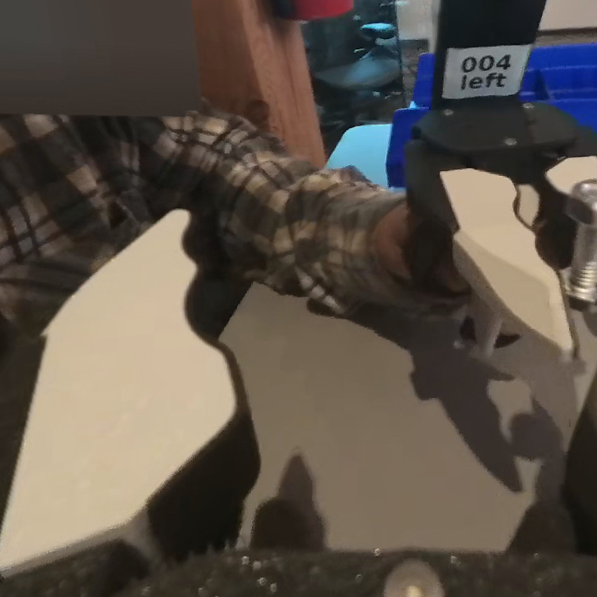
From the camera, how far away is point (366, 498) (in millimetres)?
259

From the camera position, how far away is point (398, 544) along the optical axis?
9.33 inches

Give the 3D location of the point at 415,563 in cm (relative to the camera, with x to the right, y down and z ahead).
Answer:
(1.2, 2.6, 5.3)

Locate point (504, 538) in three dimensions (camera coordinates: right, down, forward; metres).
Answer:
(0.093, 0.106, 0.223)

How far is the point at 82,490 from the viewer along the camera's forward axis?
0.072 m

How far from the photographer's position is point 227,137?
0.429m

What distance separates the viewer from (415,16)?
12.850 feet

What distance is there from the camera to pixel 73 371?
0.289 feet

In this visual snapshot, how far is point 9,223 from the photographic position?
0.944 feet

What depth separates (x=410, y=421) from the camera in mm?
286

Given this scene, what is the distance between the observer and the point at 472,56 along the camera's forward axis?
0.210 meters
